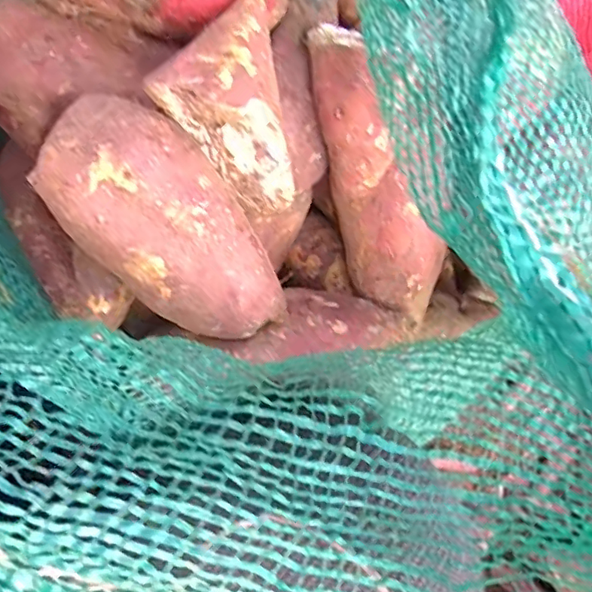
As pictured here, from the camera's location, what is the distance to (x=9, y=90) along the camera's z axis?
24.8 centimetres

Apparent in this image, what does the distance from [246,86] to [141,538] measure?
0.501 feet

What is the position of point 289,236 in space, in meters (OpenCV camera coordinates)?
(-0.003, -0.031, 0.284)

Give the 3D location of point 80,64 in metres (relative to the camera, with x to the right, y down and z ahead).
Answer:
(-0.097, -0.105, 0.247)

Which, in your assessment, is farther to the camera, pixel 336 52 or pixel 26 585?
pixel 336 52

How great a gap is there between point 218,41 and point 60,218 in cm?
9.1

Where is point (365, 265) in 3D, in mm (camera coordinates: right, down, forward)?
(35, -15, 277)

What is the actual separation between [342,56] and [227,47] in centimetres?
4.6

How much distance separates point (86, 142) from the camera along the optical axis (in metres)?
0.21

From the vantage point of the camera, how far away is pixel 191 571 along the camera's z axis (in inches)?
4.54

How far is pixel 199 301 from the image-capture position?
21.7 centimetres

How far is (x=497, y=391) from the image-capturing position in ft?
0.60

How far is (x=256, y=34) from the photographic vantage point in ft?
0.70

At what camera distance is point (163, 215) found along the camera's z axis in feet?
0.69

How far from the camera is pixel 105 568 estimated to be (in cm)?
11.1

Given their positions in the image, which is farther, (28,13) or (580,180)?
(28,13)

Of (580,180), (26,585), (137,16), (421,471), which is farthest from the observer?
(137,16)

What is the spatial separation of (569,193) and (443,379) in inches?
3.29

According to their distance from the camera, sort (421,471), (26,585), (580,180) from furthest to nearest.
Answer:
1. (580,180)
2. (421,471)
3. (26,585)

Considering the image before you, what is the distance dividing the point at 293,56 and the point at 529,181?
11.9 cm

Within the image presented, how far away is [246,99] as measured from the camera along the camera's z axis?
19.7 centimetres

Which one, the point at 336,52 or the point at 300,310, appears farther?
the point at 300,310

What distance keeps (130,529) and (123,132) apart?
0.15 meters
